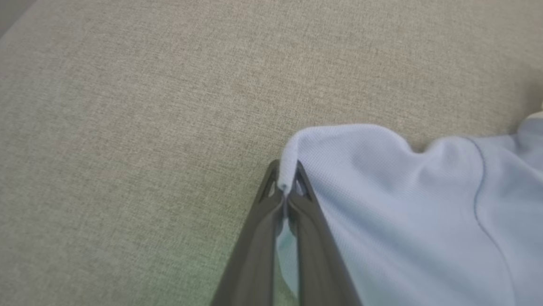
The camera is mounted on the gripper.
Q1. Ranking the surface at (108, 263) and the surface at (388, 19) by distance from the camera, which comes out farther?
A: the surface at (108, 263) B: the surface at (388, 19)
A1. B: the surface at (388, 19)

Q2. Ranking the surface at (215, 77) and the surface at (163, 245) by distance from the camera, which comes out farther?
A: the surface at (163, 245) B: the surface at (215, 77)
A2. B: the surface at (215, 77)

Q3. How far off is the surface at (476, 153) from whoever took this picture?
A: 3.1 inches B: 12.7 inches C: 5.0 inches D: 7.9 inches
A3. C: 5.0 inches

